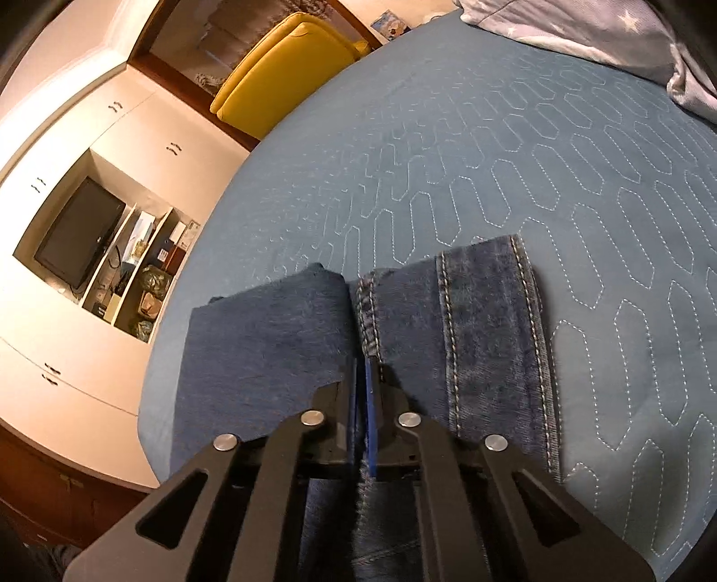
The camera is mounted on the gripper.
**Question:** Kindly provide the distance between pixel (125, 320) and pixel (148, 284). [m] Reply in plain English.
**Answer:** approx 0.33 m

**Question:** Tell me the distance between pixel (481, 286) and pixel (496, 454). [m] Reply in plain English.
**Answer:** Somewhere around 0.09 m.

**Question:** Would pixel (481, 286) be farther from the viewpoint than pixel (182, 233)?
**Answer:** nope

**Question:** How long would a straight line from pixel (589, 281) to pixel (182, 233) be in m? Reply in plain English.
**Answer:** Roughly 2.50 m in a straight line.

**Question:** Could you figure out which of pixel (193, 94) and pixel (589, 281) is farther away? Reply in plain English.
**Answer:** Pixel (193, 94) is further away.

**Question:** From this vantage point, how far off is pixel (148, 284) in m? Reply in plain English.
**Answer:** 1.66 m, roughly.

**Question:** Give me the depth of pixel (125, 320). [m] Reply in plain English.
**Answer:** Roughly 1.49 m from the viewpoint.

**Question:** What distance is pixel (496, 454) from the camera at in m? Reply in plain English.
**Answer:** About 0.07 m from the camera.

